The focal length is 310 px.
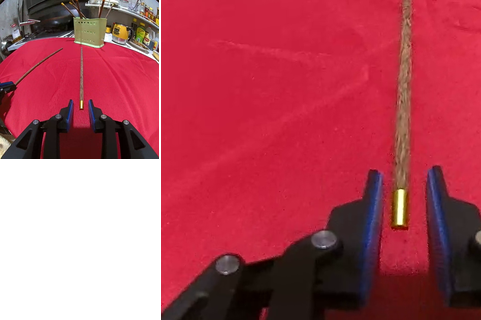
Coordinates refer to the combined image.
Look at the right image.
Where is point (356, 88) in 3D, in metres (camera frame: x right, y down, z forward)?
(0.018, -0.038, 0.164)

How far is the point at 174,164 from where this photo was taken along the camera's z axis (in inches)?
6.75

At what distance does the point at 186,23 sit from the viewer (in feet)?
0.812

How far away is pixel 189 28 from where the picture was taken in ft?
0.792

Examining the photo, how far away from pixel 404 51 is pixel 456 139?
0.064 meters

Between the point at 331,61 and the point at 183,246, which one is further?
the point at 331,61

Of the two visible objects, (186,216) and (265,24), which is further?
(265,24)

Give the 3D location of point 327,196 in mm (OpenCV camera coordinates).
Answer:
(2, 16, 139)

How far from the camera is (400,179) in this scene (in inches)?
5.18

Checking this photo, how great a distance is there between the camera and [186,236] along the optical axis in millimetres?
147

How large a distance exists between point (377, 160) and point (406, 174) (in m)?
0.015

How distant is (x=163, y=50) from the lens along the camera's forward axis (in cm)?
23.6

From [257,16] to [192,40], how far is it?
0.060 metres

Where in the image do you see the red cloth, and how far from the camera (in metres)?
[200,94], 0.194 metres

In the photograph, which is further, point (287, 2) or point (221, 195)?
point (287, 2)

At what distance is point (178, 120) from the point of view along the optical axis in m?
0.188

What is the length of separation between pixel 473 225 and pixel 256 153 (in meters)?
0.113

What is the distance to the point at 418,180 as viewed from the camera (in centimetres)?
13.1
